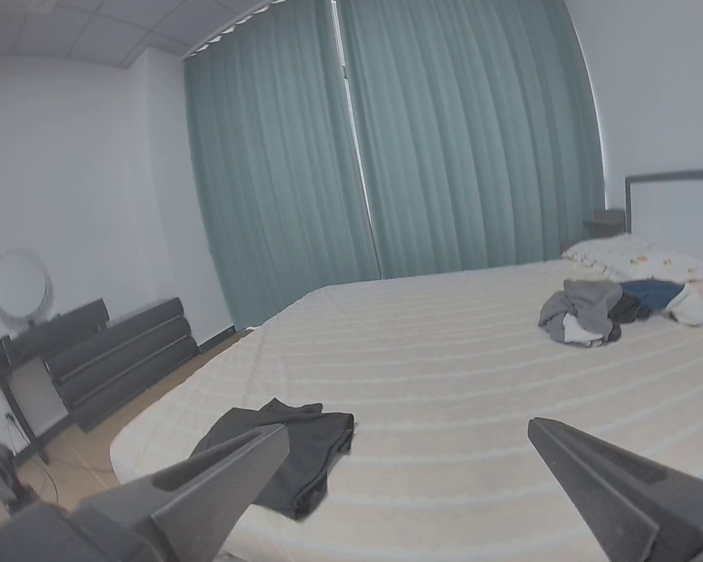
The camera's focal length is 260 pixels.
**delta depth point x=389, y=131 vs point x=303, y=322? Tell me briefly.**
Depth difference is 51 cm.

**Tell me the distance from the viewpoint to point x=457, y=270. Tell me briefly.**
173 cm or so.

**Depth estimate for point x=411, y=94, please. Tell me briefly.**
Roughly 153 cm.

**Please estimate how far point x=365, y=127 lies from point x=303, y=322. Tell me briefly.**
Around 138 cm, point to point.

